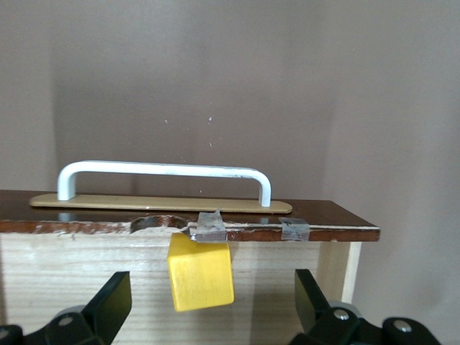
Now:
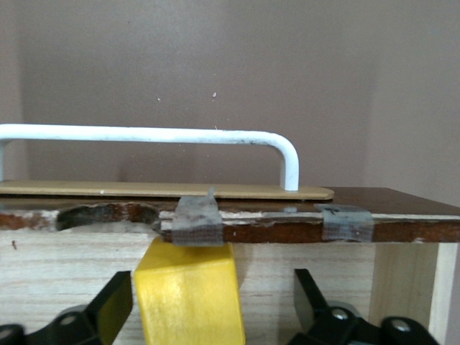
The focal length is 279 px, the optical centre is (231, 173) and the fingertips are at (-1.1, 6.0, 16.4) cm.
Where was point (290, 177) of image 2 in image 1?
[265, 198]
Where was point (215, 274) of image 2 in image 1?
[217, 258]
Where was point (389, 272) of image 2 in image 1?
[327, 257]
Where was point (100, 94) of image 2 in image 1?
[119, 115]
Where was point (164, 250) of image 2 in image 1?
[183, 242]
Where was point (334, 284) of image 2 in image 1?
[292, 265]
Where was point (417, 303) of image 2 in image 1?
[338, 275]
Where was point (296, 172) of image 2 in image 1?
[269, 195]
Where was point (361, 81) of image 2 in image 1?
[323, 113]
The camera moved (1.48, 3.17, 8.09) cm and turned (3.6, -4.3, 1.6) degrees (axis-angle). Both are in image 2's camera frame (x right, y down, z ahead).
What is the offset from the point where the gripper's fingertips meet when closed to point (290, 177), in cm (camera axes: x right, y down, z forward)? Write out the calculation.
Same point in image 1: (265, 198)
Lens distortion: small
Corrected for the turn = (265, 198) rotated by (-3.6, 4.3, -1.6) degrees = (288, 215)
Disparity in y = 215 - 177 = 38 px
Pixels from centre = 215 - 173 = 42 px
Depth = (focal length * move down - pixels from centre * move ahead) / disparity = (279 * 3.17 - 42 * 8.09) / 38 = (884.43 - 339.78) / 38 = 544.65 / 38 = 14.3 cm
Right of the camera = (x - centre x) * depth / focal length = (290 - 231) * 14.3 / 279 = 3.0 cm
Down from the camera = (y - centre y) * depth / focal length = (177 - 173) * 14.3 / 279 = 0.2 cm
From the fingertips = (right, down, depth) - fingertips = (3.0, 0.2, 14.3) - (-1.1, 6.0, 16.4) = (4.1, -5.8, -2.1) cm
If I closed now, would that point be between the fingertips? no
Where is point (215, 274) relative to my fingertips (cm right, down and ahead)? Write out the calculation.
Same point in image 1: (217, 258)
Lens distortion: small
Corrected for the turn = (217, 258) rotated by (-3.6, 4.3, -1.6) degrees = (241, 278)
Disparity in x = 241 - 215 = 26 px
Pixels from centre = 241 - 231 = 10 px
Depth = (focal length * move right - pixels from centre * move ahead) / disparity = (279 * 1.48 - 10 * 8.09) / 26 = (412.92 - 80.9) / 26 = 332.02 / 26 = 12.8 cm
Right of the camera = (x - centre x) * depth / focal length = (215 - 231) * 12.8 / 279 = -0.7 cm
Down from the camera = (y - centre y) * depth / focal length = (274 - 173) * 12.8 / 279 = 4.6 cm
From the fingertips = (right, down, depth) - fingertips = (-0.7, 4.6, 12.8) - (-1.1, 6.0, 16.4) = (0.4, -1.4, -3.6) cm
If I closed now, would that point be between the fingertips? maybe
